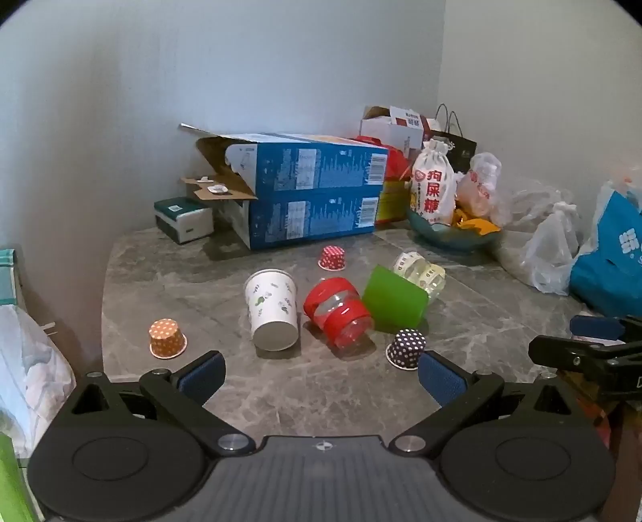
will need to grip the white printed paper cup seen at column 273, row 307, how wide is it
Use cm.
Around 5.6 cm.
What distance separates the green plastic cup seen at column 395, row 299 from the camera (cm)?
Around 36.8 cm.
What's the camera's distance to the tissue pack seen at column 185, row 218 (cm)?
Around 54.1 cm.
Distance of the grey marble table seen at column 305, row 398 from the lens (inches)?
Around 11.4 in.
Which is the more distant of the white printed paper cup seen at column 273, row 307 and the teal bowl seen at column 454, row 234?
The teal bowl.
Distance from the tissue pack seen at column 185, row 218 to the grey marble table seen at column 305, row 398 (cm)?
Around 43.2 cm.
